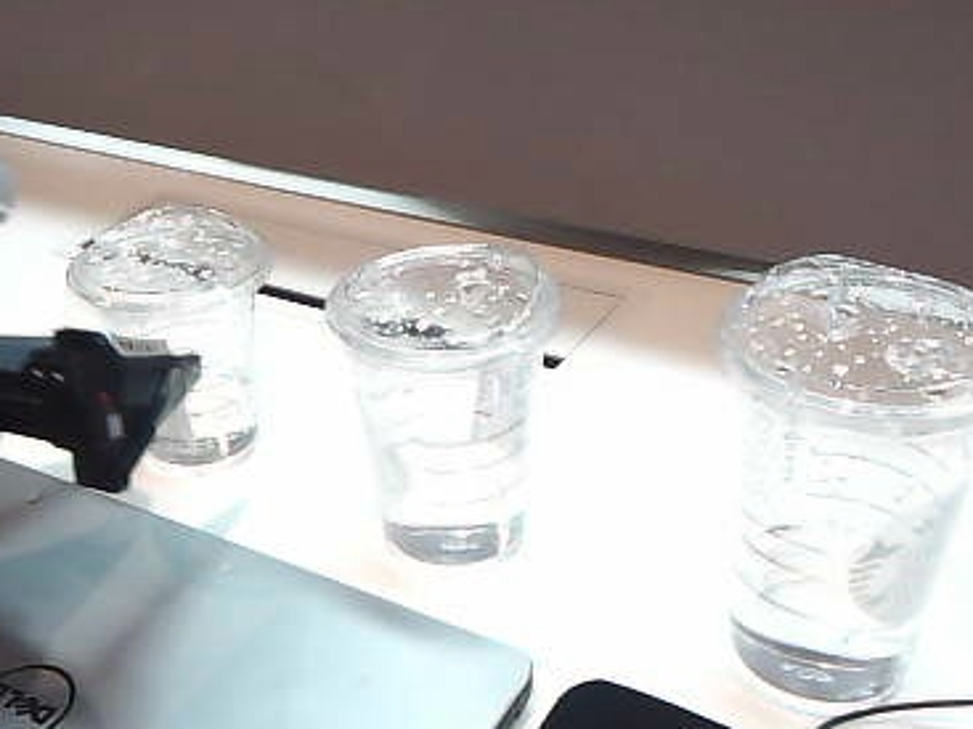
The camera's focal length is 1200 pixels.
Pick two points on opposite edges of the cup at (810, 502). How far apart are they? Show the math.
Real size ≈ 15.6 cm
Edges: (743, 661), (908, 273)
Size in pixels = √((908 - 743)² + (661 - 273)²) = 422 px
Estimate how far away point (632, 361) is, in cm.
67.4
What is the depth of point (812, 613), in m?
0.432
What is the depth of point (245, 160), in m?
0.909
